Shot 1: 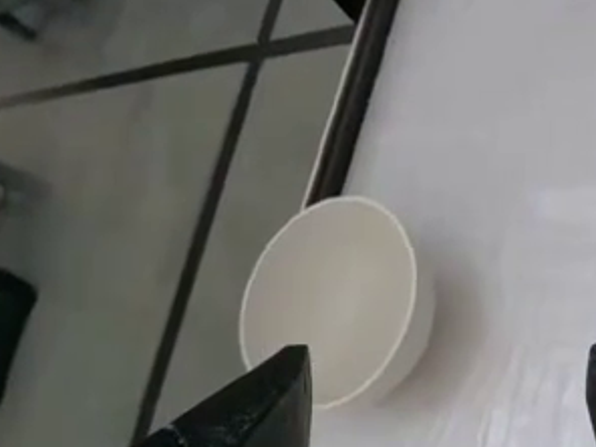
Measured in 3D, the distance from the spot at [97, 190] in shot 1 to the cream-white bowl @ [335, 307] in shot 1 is 2.49 meters.
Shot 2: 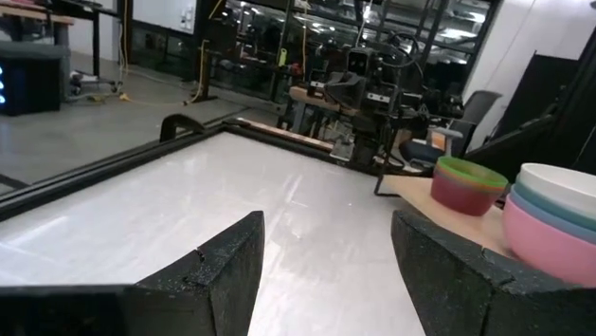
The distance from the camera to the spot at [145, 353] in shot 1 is 2.20 meters.
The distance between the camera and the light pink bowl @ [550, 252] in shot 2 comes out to 0.36 meters.
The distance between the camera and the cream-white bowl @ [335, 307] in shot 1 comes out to 0.49 meters.
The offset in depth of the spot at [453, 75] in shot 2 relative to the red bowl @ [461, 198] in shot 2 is 3.77 meters.
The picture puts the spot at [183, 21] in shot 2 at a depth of 4.60 meters.
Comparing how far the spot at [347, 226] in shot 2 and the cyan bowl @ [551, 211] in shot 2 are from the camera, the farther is the spot at [347, 226] in shot 2.
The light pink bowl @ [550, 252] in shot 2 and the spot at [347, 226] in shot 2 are 0.26 meters apart.
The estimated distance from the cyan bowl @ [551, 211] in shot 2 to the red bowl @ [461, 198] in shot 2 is 0.17 meters.
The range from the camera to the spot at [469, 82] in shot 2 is 4.24 meters.
